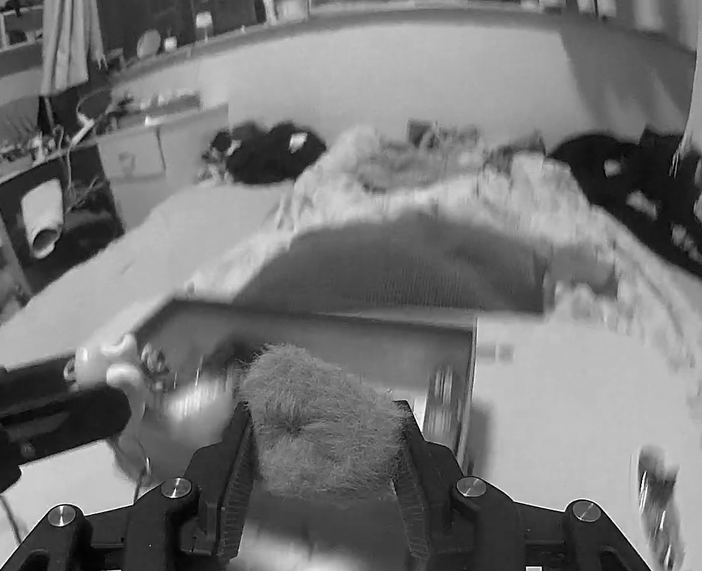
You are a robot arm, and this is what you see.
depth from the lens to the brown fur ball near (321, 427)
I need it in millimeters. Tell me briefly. Close to 95 mm.
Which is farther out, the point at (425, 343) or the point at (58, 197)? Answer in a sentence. The point at (58, 197) is the farther one.
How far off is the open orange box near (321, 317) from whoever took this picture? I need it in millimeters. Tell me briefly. Looks like 269 mm.
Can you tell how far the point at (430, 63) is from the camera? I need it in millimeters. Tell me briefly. Close to 1132 mm.
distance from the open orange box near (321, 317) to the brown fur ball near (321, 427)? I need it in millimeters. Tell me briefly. About 174 mm.
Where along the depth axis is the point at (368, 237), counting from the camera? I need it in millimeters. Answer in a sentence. I'd say 436 mm.
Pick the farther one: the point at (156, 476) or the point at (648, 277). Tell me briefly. Farther: the point at (648, 277)
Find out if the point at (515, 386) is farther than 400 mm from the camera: nope
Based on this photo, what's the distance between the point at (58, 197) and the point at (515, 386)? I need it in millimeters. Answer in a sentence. It comes to 1914 mm.
